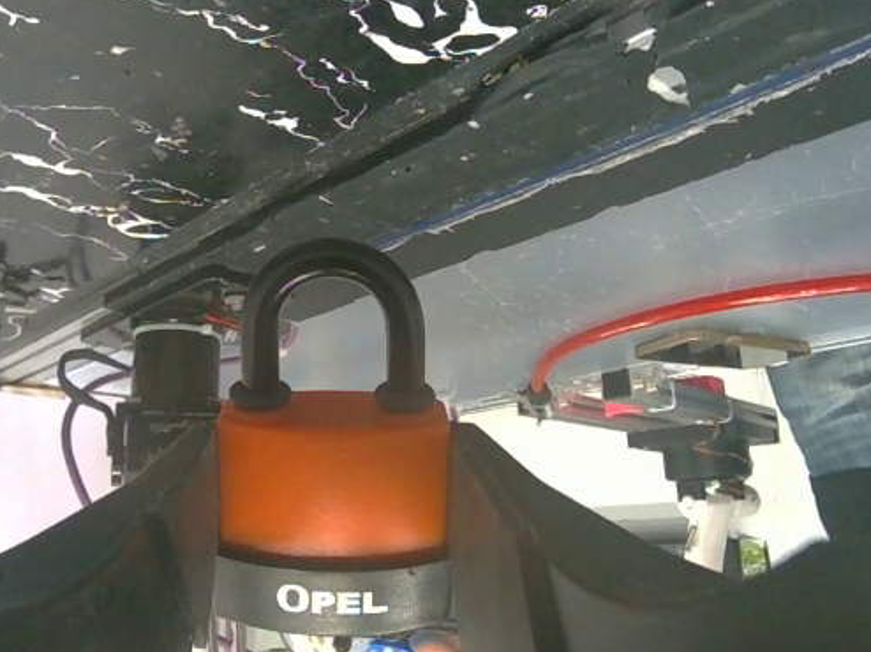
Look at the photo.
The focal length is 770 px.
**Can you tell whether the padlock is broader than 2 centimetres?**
yes

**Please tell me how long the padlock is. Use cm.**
7.0 centimetres

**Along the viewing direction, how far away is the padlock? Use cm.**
13.2 centimetres

